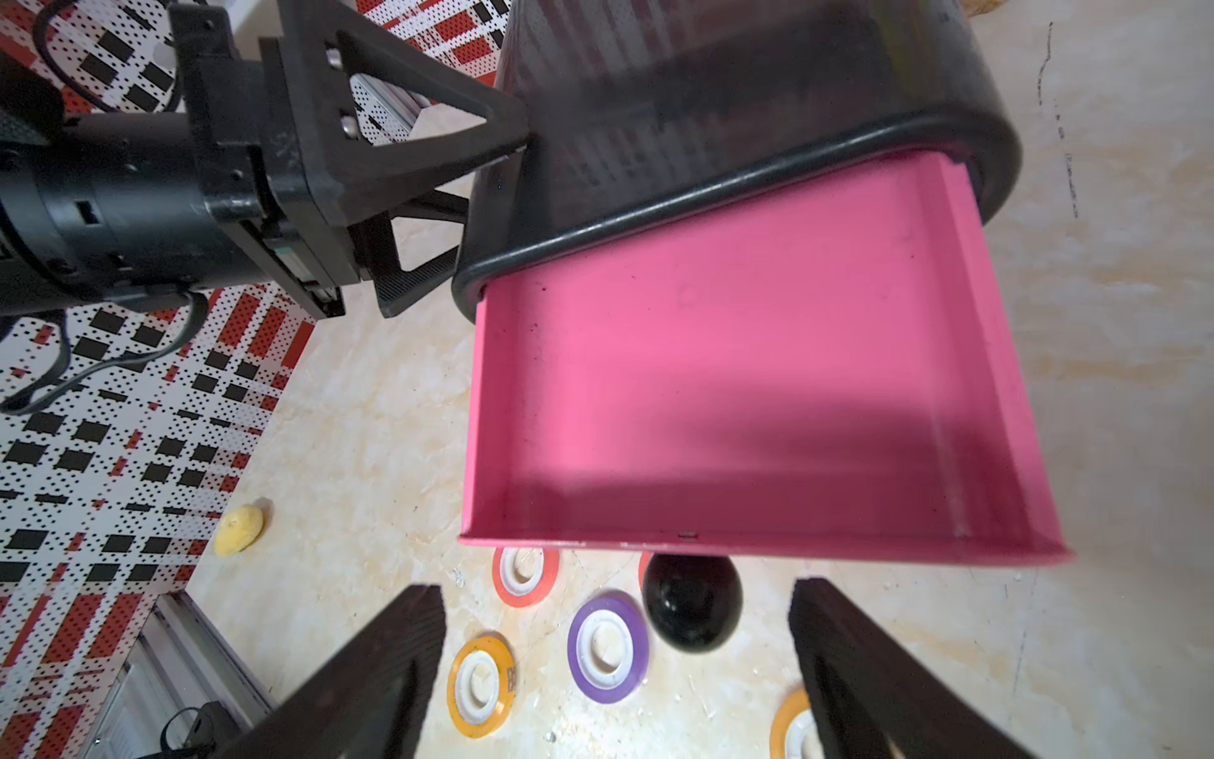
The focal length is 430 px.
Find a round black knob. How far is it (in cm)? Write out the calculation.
Location: (693, 586)
Edge pixels: (643, 601), (741, 606)
Size in pixels = √((741 − 643)² + (606 − 601)²) = 98 px
Physical size ≈ 2.9 cm
Distance = focal length × physical size / size in pixels = 430 × 2.9 / 98 = 12.7 cm
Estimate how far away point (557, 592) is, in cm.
30.1
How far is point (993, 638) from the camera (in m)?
0.197
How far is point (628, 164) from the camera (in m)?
0.146
